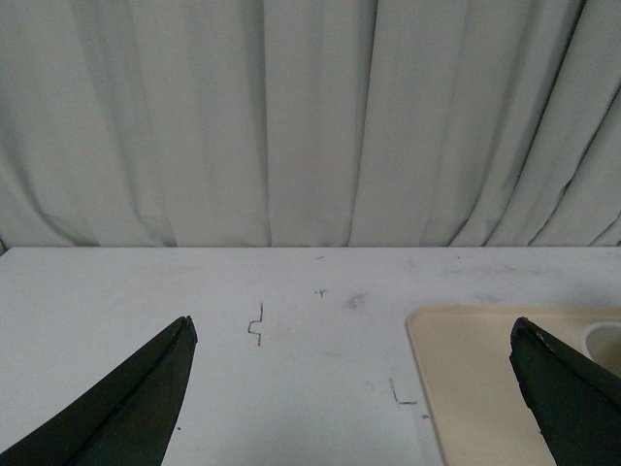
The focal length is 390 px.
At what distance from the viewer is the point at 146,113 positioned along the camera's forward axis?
456 millimetres

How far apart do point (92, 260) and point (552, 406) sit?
1.983 feet

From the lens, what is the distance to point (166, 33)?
0.401m

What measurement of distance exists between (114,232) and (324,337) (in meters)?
0.344

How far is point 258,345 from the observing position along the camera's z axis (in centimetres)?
43.2

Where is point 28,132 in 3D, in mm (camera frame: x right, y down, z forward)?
(-344, -130, 468)

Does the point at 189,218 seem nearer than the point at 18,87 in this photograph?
No

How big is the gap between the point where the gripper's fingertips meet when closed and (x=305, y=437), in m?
0.285

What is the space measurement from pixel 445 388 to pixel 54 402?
1.247 ft

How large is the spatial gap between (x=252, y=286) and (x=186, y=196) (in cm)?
15.1

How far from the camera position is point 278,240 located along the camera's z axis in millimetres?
581

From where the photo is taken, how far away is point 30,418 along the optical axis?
0.351 metres

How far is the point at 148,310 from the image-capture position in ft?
1.562

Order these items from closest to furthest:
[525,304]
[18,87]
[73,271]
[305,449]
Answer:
[305,449] < [18,87] < [525,304] < [73,271]

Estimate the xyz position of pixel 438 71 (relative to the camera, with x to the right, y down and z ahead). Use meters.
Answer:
(0.145, -0.190, 0.437)

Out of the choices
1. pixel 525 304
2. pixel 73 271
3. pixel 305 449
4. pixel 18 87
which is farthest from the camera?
pixel 73 271

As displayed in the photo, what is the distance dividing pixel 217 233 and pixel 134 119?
189 mm

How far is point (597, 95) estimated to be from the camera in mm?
452

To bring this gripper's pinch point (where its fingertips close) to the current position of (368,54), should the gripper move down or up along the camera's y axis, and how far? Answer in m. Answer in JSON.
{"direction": "up", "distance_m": 0.227}

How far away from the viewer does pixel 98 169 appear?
48.9 cm

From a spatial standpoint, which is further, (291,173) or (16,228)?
(16,228)

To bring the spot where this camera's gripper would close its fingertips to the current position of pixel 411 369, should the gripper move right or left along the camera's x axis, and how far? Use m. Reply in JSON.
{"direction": "right", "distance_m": 0.098}

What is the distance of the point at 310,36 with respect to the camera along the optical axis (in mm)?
409

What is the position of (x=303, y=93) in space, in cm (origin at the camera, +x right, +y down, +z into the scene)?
(-0.8, -16.7, 44.4)

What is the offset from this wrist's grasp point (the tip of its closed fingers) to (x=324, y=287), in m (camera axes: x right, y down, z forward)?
(0.010, 0.044, 0.418)

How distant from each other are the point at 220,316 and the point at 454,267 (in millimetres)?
338

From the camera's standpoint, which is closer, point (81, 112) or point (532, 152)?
point (81, 112)
